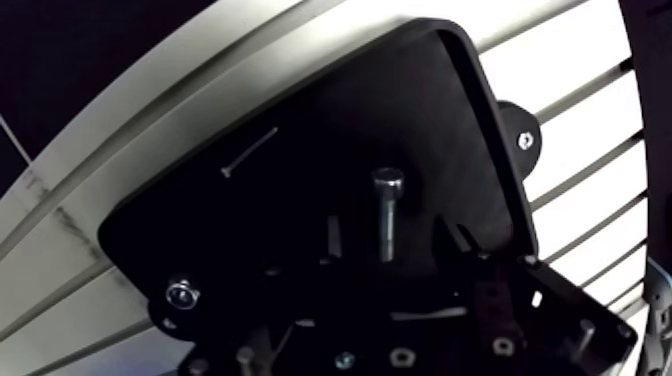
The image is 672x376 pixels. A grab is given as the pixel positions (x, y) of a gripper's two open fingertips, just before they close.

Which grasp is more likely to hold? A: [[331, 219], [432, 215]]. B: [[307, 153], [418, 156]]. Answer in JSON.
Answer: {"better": "A", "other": "slips"}

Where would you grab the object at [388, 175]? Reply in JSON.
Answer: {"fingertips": [[352, 218], [414, 215]]}

